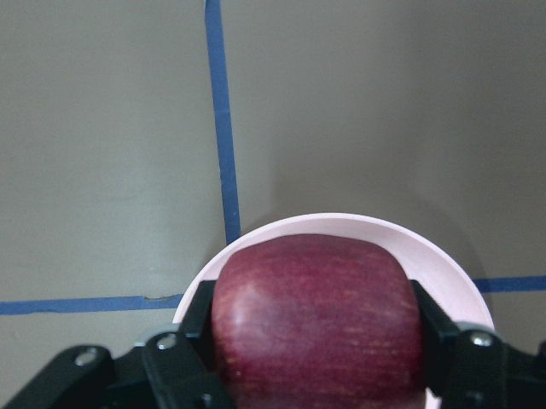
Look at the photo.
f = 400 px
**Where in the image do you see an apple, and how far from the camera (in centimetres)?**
<320, 314>, 12.1 centimeters

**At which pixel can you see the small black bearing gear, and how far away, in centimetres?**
I can't see the small black bearing gear here.

